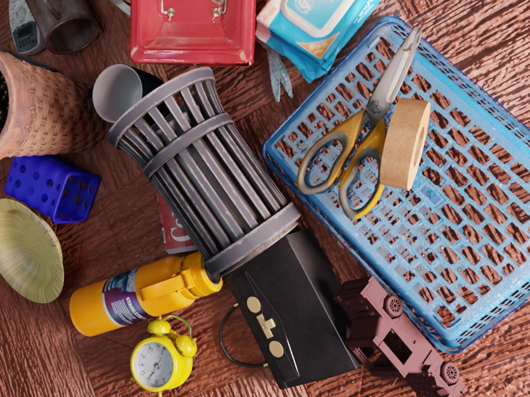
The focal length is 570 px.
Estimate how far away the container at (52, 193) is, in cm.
90.7
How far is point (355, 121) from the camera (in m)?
0.642
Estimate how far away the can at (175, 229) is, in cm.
82.6
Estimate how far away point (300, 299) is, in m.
0.731
